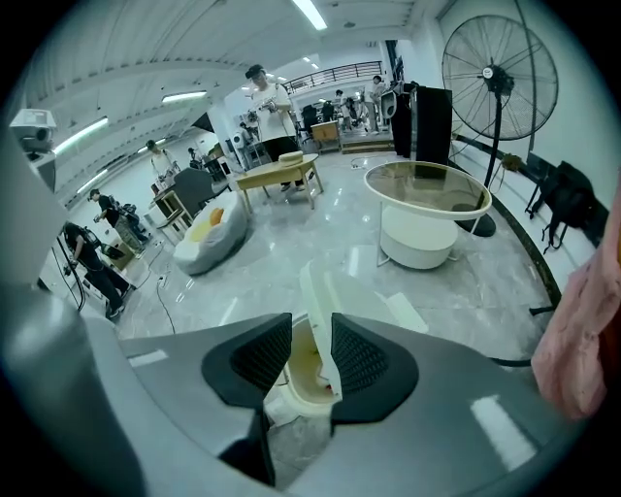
Which is farther from the spot the photo was taken from, the surface at (350, 168) or the surface at (397, 171)?
The surface at (350, 168).
Is the surface at (278, 195) further back in the scene than the surface at (195, 177)?
Yes.
The surface at (284, 180) and the surface at (250, 351): which one is nearer to the camera?
The surface at (250, 351).
What distance separates the surface at (358, 142) from the surface at (195, 177)?
About 11.6 ft.
What depth would a depth sensor at the camera report for the surface at (358, 142)?
About 10.2 ft.
how far between the surface at (397, 171) and the surface at (350, 168)
About 5.5 ft.
